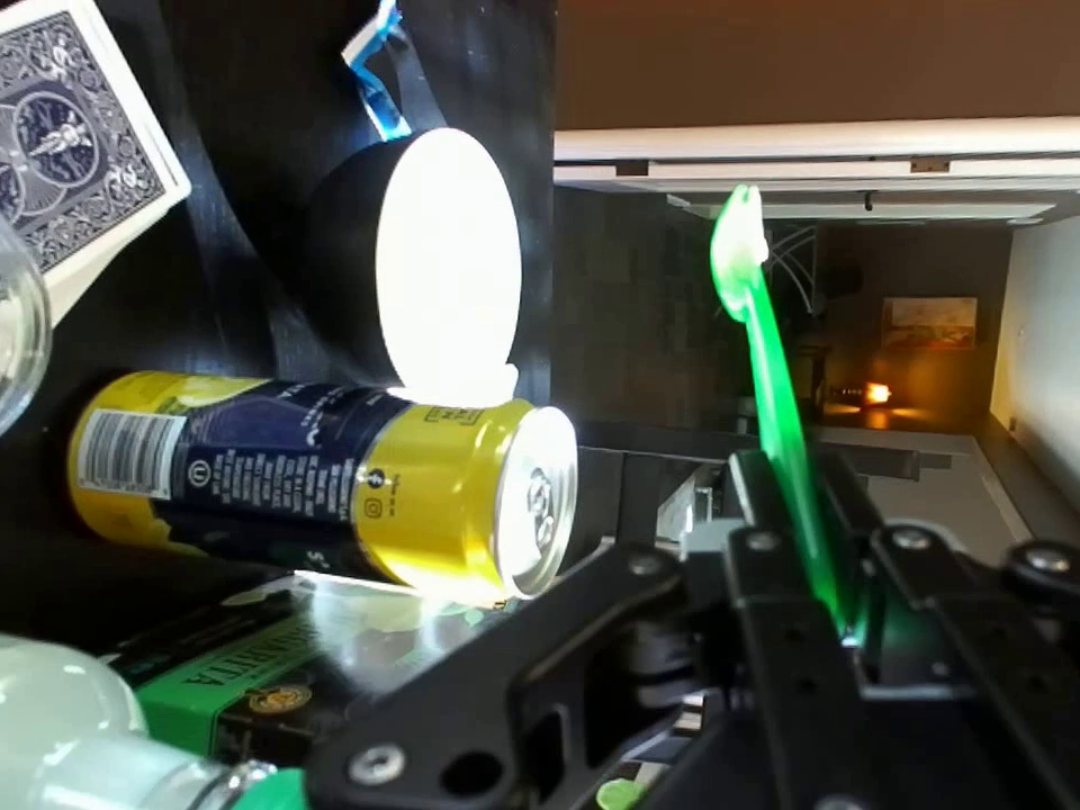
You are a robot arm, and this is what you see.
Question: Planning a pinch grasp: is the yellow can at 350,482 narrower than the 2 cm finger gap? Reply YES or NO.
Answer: NO.

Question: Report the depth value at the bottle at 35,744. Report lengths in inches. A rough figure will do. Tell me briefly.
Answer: Seen from the camera, the bottle at 35,744 lies at a depth of 5 in.

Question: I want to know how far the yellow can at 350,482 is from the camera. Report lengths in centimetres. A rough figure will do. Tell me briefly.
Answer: The camera sees the yellow can at 350,482 at a depth of 22 cm.

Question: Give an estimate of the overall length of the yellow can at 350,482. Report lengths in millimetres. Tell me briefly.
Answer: The longest visible dimension of the yellow can at 350,482 is 149 mm.

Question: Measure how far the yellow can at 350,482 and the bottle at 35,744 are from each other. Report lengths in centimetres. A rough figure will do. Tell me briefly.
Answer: The distance separating the yellow can at 350,482 and the bottle at 35,744 is roughly 9 cm.

